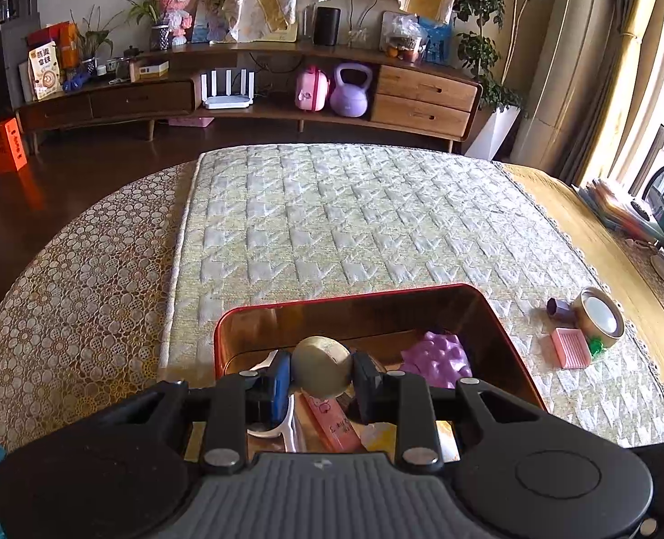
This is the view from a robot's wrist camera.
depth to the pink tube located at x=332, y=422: 19.0cm
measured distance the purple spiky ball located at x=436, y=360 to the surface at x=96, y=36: 218.2cm
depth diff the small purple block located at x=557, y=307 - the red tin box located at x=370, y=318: 6.4cm
